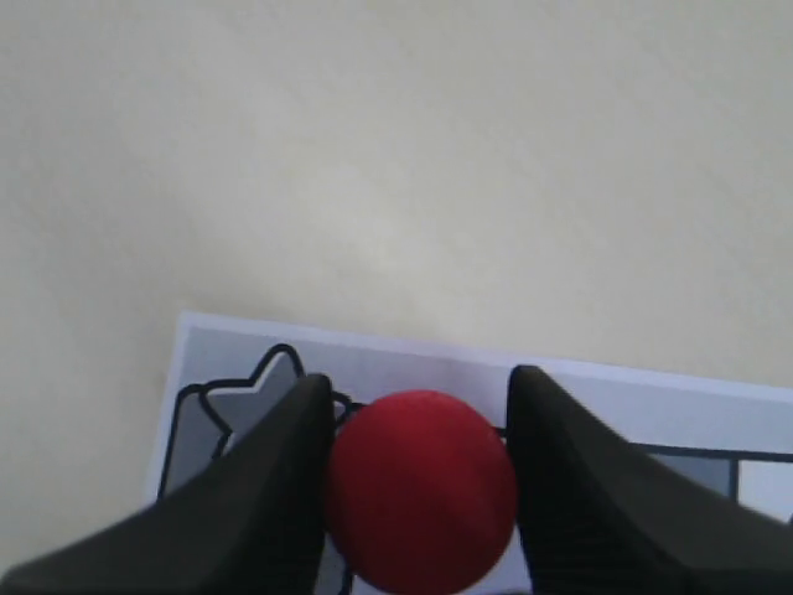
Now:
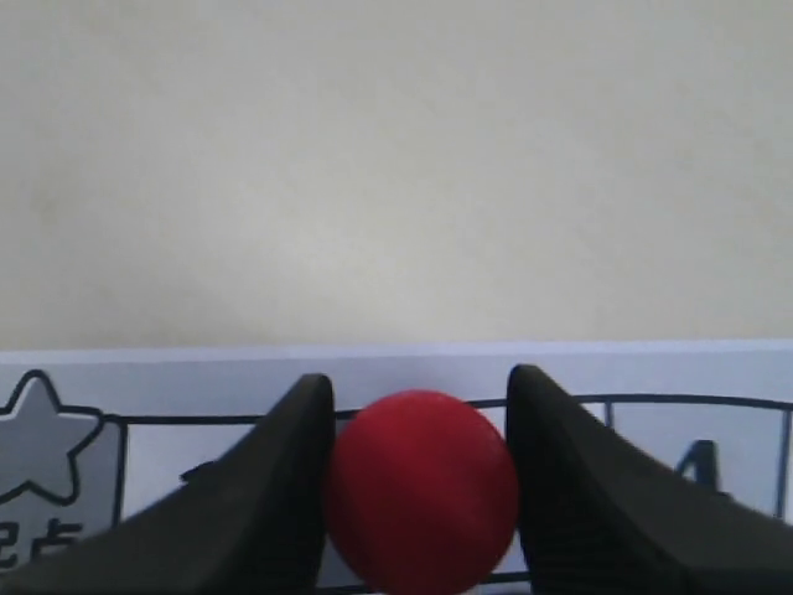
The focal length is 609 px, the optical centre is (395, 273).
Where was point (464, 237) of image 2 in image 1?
[756, 261]
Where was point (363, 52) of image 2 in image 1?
[652, 40]
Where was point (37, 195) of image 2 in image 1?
[288, 157]
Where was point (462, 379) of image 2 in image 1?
[746, 422]
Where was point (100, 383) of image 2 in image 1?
[344, 368]
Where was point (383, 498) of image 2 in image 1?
moved
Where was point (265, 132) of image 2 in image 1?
[536, 116]
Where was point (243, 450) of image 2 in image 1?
on the gripper
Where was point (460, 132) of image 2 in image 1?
[758, 141]
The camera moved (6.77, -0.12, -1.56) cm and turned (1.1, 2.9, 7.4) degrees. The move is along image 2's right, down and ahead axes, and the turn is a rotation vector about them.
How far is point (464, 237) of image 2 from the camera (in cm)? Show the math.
Same point in image 1: (756, 261)
Lens distortion: small
Without the rotation = (756, 261) rotated by (-1.1, -2.9, -7.4) degrees = (712, 230)
Parallax in x = 712 - 464 = 248 px
Pixels from centre = 712 - 395 = 317 px
Depth = (focal length * move right - pixels from centre * move ahead) / parallax = (609 * 6.77 - 317 * (-1.56)) / 248 = (4122.93 - (-494.52)) / 248 = 4617.45 / 248 = 18.6 cm
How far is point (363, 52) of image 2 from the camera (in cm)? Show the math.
Same point in image 1: (652, 40)
Lens distortion: small
Without the rotation = (652, 40) rotated by (-1.1, -2.9, -7.4) degrees = (584, 29)
Parallax in x = 584 - 363 = 221 px
Pixels from centre = 584 - 395 = 189 px
Depth = (focal length * move right - pixels from centre * move ahead) / parallax = (609 * 6.77 - 189 * (-1.56)) / 221 = (4122.93 - (-294.84)) / 221 = 4417.77 / 221 = 20.0 cm
